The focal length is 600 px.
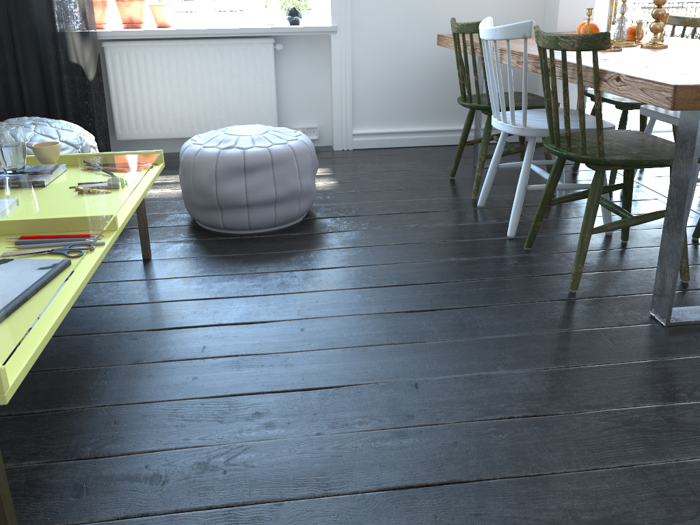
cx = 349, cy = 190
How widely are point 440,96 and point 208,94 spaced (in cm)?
146

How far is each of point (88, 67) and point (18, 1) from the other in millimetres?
486

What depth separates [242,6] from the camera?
4.01 m

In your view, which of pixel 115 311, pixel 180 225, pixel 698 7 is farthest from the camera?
pixel 698 7

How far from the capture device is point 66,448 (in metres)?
1.31

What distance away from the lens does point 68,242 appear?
902 cm

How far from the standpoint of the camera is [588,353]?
1.63 m

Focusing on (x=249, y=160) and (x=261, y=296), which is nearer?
(x=261, y=296)

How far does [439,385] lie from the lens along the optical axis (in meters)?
1.50

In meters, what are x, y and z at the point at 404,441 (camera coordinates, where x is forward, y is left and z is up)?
(1.31, -0.12, -0.55)

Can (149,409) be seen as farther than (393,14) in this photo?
No

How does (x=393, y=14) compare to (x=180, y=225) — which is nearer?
(x=180, y=225)

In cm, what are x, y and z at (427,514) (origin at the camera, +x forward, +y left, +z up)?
(113, -15, -61)

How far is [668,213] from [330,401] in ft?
3.55

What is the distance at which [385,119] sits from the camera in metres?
3.85

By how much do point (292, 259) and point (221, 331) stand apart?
533 millimetres

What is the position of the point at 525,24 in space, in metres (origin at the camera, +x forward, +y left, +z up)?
(2.14, -0.62, 0.59)

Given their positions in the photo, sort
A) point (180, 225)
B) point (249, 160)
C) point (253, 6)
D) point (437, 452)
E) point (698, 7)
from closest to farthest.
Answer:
point (437, 452) → point (249, 160) → point (180, 225) → point (253, 6) → point (698, 7)

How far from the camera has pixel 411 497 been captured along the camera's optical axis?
1.17 meters

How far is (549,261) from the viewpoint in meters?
2.20

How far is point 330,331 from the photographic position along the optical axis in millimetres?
1759

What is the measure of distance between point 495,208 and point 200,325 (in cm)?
150

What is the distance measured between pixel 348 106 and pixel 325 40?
0.43 metres
